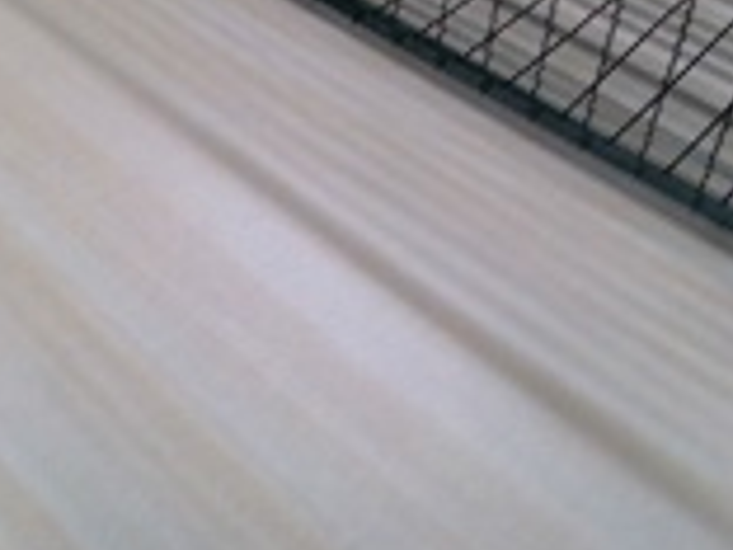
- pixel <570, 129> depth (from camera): 22 centimeters
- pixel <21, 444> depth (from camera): 18 centimeters
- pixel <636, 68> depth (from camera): 24 centimeters
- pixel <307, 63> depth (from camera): 24 centimeters
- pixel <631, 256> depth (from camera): 21 centimeters
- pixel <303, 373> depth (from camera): 19 centimeters
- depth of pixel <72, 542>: 17 centimeters
